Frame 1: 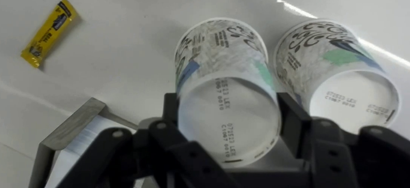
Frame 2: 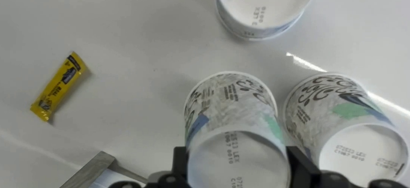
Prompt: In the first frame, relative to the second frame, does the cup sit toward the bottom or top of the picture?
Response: top

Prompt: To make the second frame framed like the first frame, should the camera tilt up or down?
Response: down

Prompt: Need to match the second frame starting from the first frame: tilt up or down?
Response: up

